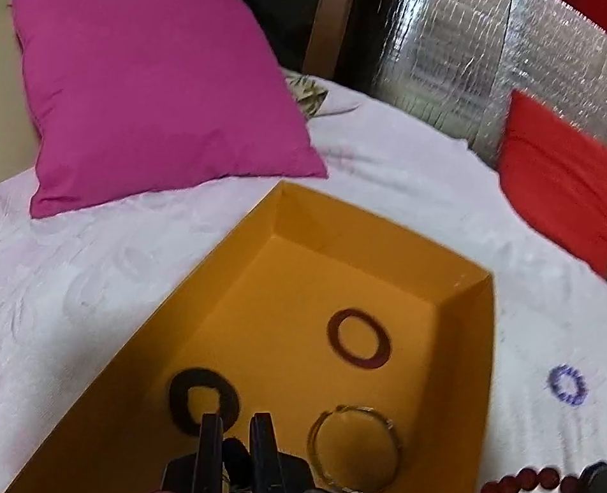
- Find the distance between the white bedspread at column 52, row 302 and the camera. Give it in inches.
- 10.0 inches
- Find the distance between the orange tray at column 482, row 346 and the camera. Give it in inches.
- 10.0 inches
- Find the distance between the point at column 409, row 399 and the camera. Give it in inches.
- 10.1 inches
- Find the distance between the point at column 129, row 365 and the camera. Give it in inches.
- 7.3 inches
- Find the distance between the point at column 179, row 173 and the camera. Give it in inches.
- 16.1 inches
